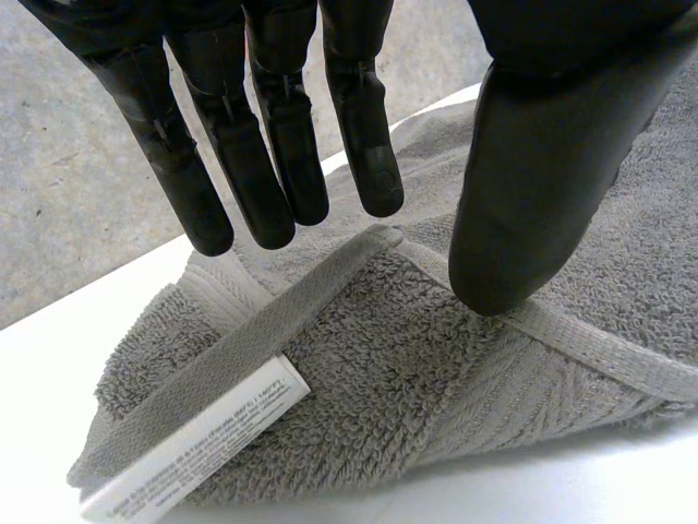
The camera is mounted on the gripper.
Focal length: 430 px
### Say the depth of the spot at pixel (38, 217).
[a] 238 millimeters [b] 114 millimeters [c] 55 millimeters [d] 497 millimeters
d

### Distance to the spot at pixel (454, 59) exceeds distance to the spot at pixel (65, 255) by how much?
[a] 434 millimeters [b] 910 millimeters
a

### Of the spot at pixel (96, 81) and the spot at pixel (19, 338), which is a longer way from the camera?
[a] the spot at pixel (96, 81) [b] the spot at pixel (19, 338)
a

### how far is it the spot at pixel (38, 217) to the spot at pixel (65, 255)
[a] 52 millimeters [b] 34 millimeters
a

